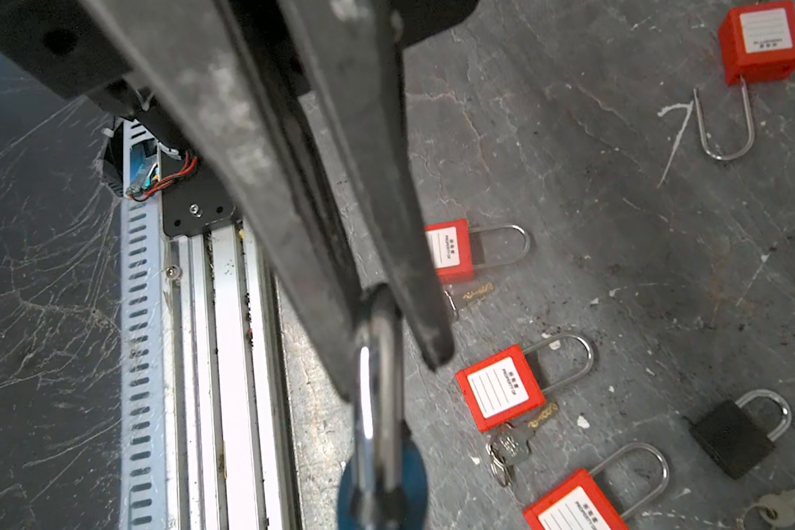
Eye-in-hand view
The black padlock located at (726, 432) and the key located at (775, 504) sit about 4cm from each other.
The black padlock appears at a camera distance of 26cm.
The key located at (775, 504) lies at roughly 25cm from the camera.
